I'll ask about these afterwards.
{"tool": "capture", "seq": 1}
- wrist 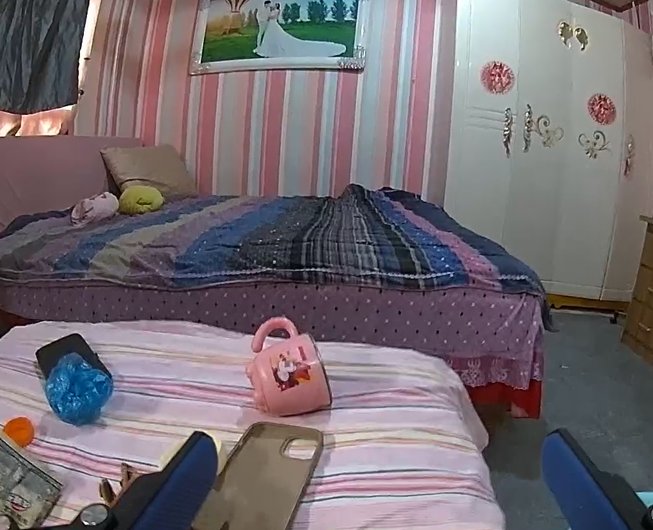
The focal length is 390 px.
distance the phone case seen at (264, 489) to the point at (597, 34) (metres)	3.00
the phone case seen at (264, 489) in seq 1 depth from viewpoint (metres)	0.28
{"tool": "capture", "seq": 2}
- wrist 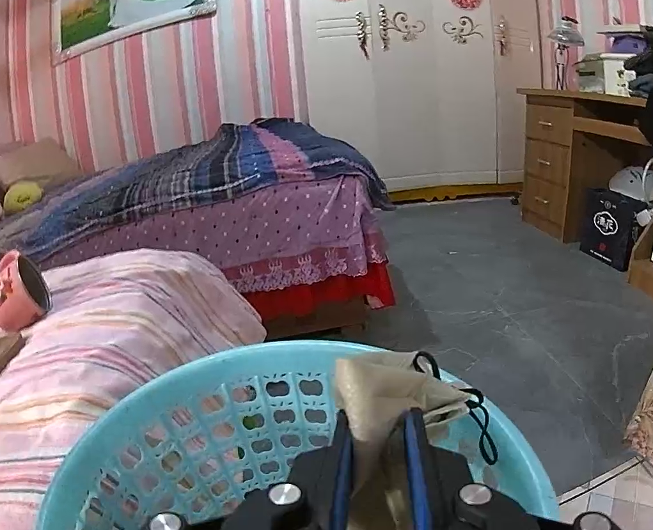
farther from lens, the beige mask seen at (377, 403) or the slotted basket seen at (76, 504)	slotted basket
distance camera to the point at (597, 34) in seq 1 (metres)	1.86
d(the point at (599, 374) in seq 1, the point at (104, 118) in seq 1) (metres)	3.40
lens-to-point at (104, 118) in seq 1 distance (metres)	2.42
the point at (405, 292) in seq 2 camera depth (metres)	1.37
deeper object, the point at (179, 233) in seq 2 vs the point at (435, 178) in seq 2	point at (435, 178) in seq 2
